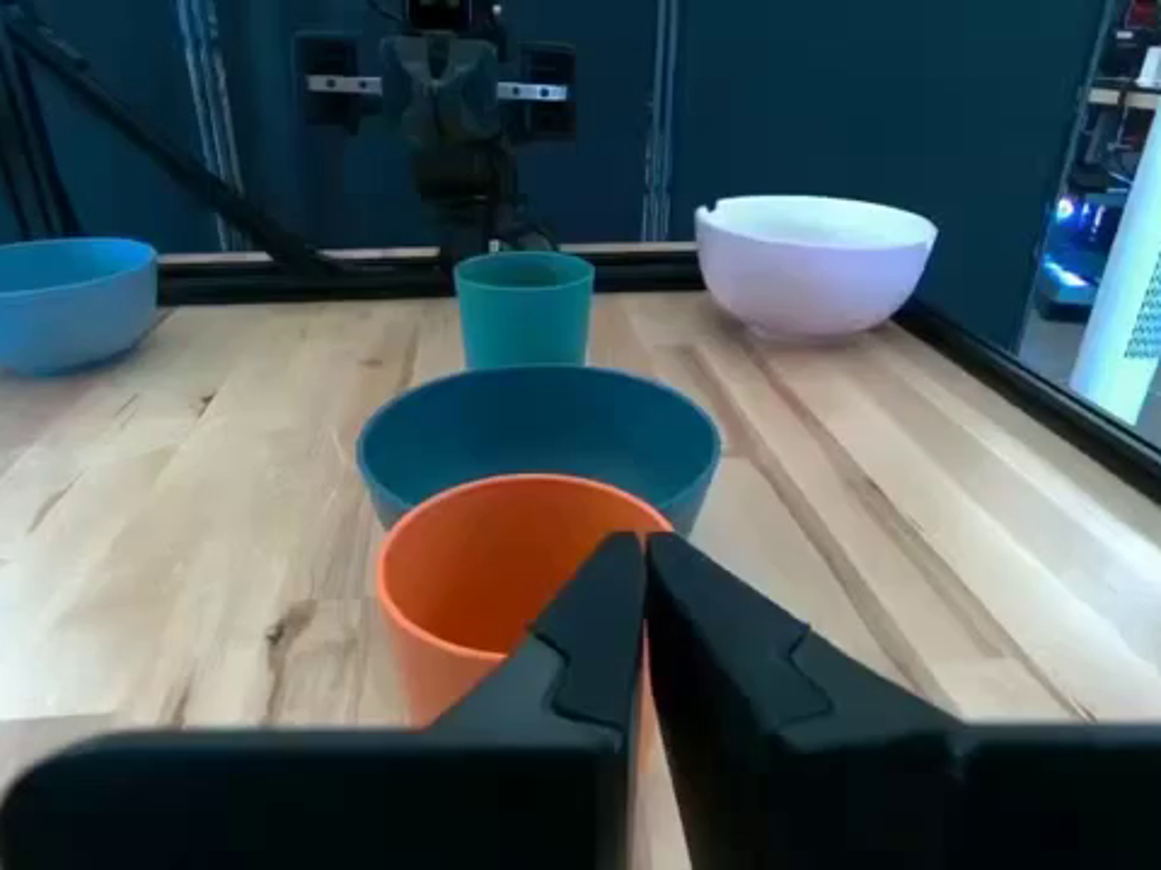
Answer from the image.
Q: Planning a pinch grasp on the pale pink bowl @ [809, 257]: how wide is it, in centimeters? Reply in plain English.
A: The breadth of the pale pink bowl @ [809, 257] is about 16.3 cm.
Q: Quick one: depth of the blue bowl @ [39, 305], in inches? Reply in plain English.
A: The camera sees the blue bowl @ [39, 305] at a depth of 19.6 in.
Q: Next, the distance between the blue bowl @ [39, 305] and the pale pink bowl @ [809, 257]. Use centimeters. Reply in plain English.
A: The estimated distance from the pale pink bowl @ [809, 257] to the blue bowl @ [39, 305] is 51.3 cm.
